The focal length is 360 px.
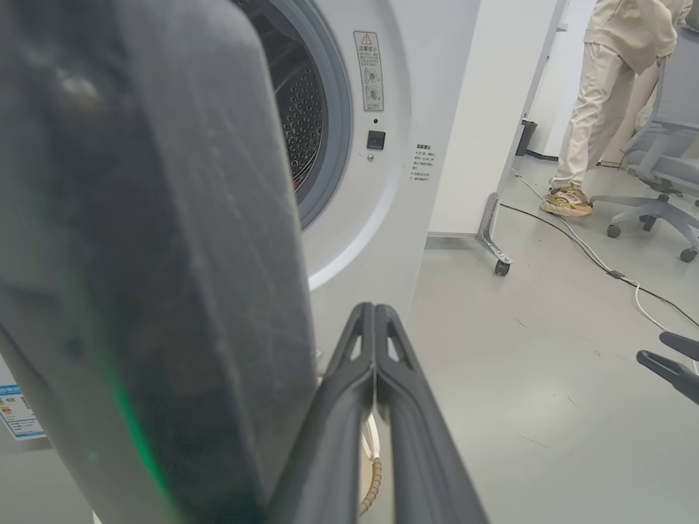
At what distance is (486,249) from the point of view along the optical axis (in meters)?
1.29

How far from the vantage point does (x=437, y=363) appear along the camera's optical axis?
75.4 centimetres

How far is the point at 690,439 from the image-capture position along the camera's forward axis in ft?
2.08

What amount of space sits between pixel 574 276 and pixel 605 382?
0.54 m

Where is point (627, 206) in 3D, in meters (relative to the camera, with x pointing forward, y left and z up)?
(2.089, -1.748, 0.349)

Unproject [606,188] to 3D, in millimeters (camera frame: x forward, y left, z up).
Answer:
(2310, -1773, 504)

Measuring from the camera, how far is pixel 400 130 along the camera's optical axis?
422 mm

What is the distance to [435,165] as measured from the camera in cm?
44.2

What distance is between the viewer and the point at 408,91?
0.39 meters

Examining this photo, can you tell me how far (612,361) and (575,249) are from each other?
72.3 centimetres

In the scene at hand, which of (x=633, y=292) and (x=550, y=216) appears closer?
(x=633, y=292)

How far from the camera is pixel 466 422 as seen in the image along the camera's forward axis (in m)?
0.63

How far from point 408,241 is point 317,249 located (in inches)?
4.91

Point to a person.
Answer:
(613, 86)

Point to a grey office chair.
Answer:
[686, 145]

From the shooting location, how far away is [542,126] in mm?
3125

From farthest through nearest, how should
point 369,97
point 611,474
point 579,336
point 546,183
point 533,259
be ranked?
point 546,183 → point 533,259 → point 579,336 → point 611,474 → point 369,97

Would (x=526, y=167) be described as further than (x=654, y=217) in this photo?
Yes

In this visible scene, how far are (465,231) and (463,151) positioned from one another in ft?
0.96
